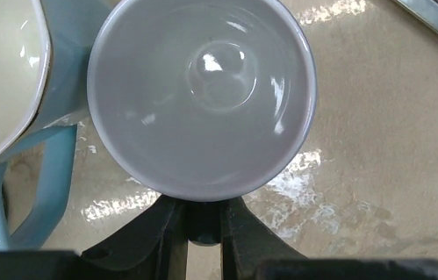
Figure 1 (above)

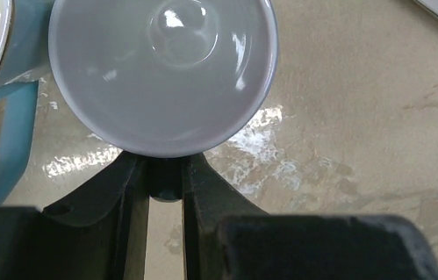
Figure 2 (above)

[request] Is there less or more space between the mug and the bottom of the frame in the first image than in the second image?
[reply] less
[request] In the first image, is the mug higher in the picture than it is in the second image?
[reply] no
